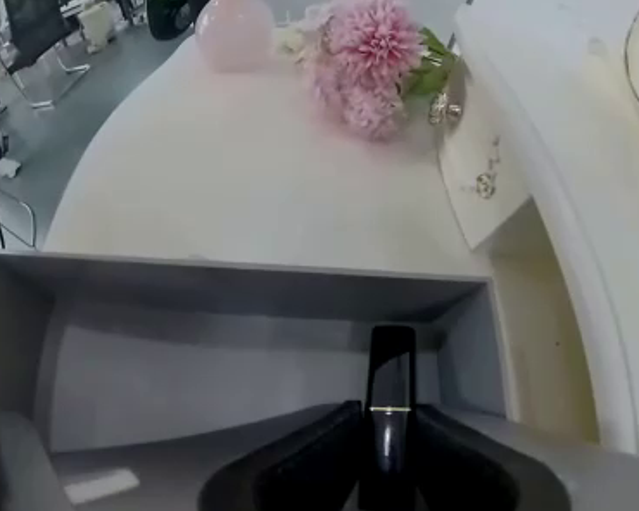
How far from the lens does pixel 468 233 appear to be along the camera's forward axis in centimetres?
14.1

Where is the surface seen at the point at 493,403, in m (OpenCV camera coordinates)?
(0.055, 0.049, 0.065)

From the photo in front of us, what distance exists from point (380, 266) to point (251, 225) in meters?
0.078

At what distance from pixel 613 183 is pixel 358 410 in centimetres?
14.5

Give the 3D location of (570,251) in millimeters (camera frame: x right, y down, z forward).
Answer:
(73, -3, 54)

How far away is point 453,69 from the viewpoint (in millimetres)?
140

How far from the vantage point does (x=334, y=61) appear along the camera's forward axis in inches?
5.78

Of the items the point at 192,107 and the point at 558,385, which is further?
the point at 192,107

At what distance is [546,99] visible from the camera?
0.086 m

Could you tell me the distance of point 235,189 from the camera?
16.7 centimetres

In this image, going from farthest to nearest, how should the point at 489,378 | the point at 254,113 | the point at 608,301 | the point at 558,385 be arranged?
the point at 254,113 > the point at 558,385 > the point at 489,378 > the point at 608,301

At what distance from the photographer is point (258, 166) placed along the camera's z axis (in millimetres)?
175

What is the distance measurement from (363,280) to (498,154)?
0.097m

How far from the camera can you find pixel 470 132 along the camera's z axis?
12.9 centimetres

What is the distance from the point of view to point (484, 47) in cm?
10.5

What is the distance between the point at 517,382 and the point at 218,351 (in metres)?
0.160

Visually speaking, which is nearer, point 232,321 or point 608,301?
point 608,301

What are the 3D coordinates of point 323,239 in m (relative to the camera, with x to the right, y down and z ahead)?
(0.002, -0.009, 0.149)

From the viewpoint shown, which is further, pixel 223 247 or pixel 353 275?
pixel 223 247

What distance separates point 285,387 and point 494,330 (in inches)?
3.65

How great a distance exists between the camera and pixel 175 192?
16.8 cm

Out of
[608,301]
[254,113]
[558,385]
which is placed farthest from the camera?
[254,113]

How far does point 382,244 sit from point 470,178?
66 millimetres
